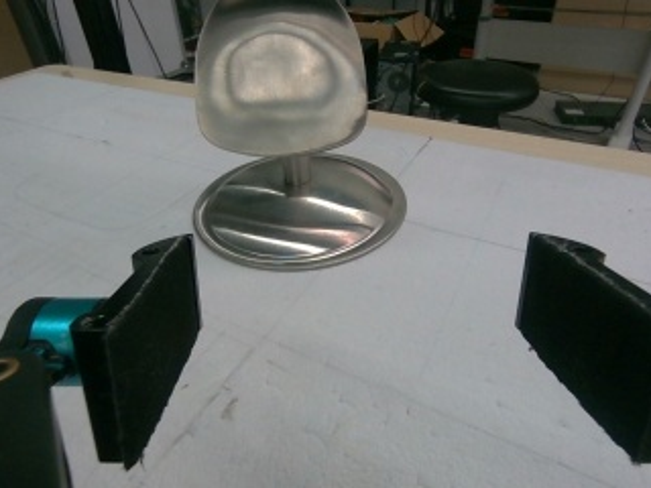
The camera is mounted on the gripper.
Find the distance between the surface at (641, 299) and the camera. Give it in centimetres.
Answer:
~7.2 cm.
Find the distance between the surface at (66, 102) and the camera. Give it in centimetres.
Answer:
~51.4 cm.
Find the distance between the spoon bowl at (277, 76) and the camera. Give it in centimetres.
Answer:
~20.8 cm.
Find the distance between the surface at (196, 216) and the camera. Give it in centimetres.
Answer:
~30.2 cm.
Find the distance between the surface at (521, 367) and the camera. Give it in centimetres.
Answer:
~20.0 cm.
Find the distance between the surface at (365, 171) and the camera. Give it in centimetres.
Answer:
~33.0 cm.
